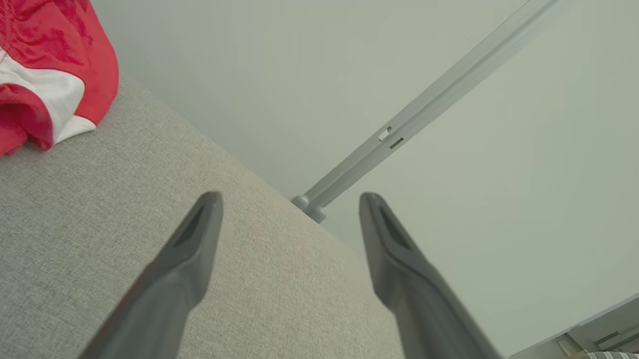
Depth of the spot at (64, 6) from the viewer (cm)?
24.0 cm

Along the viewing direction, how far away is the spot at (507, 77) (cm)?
71.3 cm

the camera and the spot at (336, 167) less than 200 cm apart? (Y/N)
Y

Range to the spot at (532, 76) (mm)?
719 mm

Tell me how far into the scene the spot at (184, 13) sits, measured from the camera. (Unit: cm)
55.9 cm

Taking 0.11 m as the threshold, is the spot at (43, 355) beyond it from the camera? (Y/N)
Y

